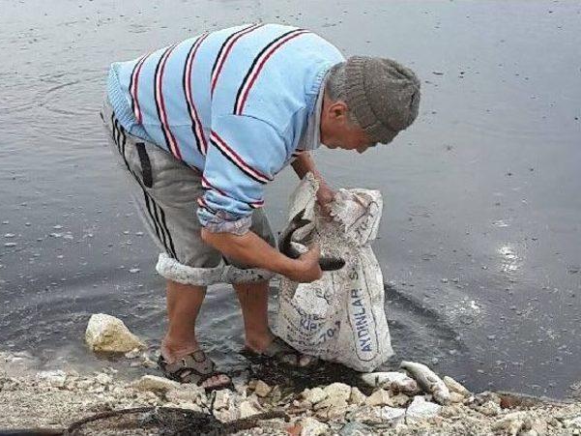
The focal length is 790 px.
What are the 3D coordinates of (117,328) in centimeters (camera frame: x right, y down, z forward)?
(-78, 50, 357)

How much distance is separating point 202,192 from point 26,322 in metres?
1.35

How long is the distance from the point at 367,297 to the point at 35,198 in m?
2.63

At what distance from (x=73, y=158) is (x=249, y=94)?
3499mm

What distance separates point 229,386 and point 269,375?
0.21m

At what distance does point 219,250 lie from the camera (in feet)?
9.24

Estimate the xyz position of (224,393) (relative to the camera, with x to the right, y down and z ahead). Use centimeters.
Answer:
(-26, 70, 316)

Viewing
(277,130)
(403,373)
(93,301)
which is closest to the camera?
(277,130)

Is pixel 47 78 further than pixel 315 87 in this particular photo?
Yes

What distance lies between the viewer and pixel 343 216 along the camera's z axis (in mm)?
3224

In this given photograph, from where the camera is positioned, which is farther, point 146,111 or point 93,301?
point 93,301

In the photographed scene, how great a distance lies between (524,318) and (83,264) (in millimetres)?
2301

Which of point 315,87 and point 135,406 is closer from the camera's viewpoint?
point 315,87

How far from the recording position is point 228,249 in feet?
8.67

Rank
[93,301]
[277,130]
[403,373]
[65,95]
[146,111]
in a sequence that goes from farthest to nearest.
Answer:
[65,95]
[93,301]
[403,373]
[146,111]
[277,130]

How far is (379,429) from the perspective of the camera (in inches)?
109

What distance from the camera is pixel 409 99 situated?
93.9 inches

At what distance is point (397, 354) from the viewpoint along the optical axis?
3563 millimetres

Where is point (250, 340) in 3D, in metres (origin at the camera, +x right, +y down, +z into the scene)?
(-0.18, 0.55, 3.57)

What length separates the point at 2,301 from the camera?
3.93 meters

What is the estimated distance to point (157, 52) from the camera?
2.86 metres

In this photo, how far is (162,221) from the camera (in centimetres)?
308

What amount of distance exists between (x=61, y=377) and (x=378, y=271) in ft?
4.54
